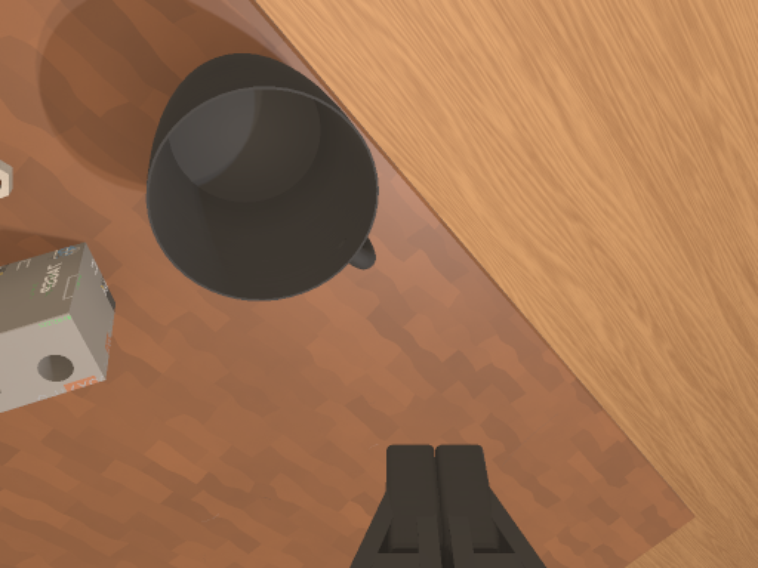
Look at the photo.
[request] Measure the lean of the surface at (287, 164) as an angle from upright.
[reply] 90 degrees.
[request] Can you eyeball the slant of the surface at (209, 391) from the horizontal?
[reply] 0 degrees.
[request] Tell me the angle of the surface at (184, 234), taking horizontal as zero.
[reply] 87 degrees.
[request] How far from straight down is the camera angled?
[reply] 34 degrees.
